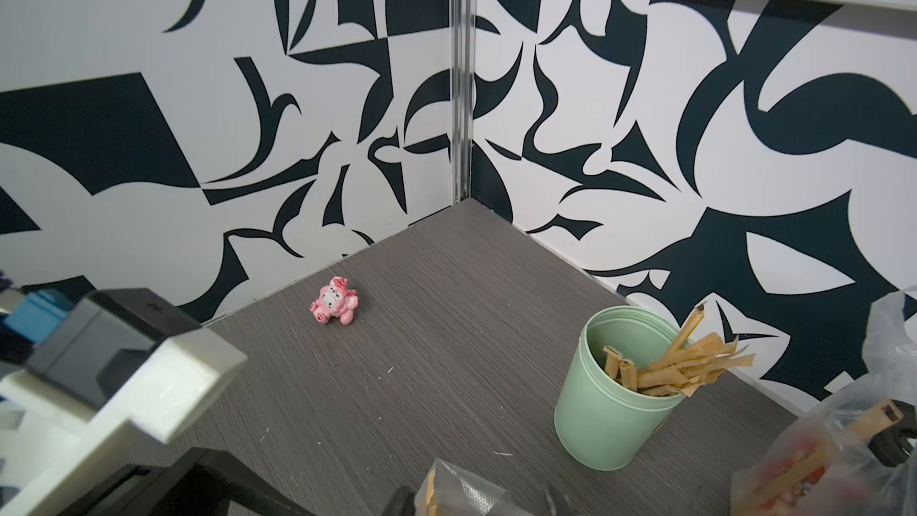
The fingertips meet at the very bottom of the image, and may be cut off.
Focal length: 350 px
- Would the gripper have to move left or right to meet the mint-green cup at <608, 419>?
- right
- Would the gripper have to move left or right to meet the brown paper-wrapped stick at <664, 378>?
- right
- How far does the hand have to reach forward to get level with the brown paper-wrapped stick at <664, 378>? Measure in centimeters.
- 15.2 cm
